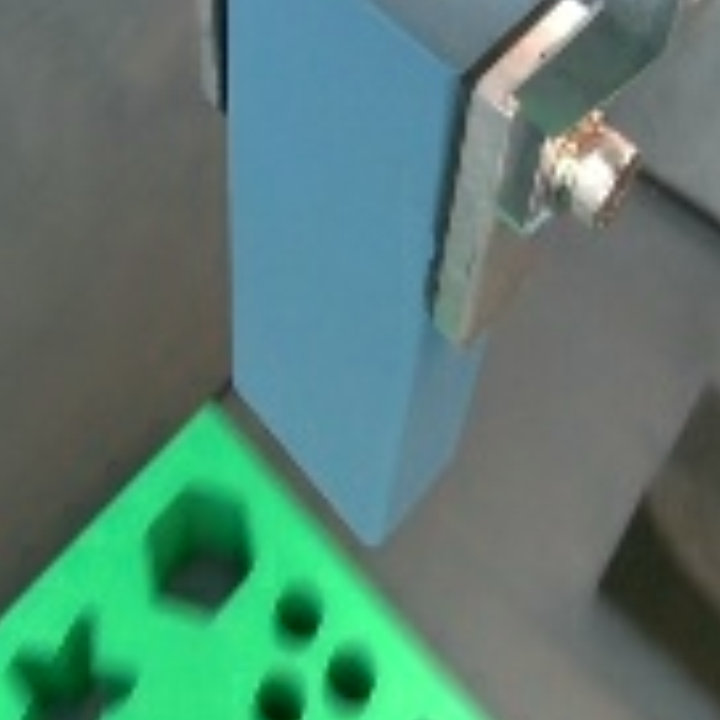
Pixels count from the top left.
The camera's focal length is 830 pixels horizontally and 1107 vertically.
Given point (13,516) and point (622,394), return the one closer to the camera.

point (13,516)

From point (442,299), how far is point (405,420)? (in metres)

0.027 m

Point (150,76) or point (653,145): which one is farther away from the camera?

point (653,145)

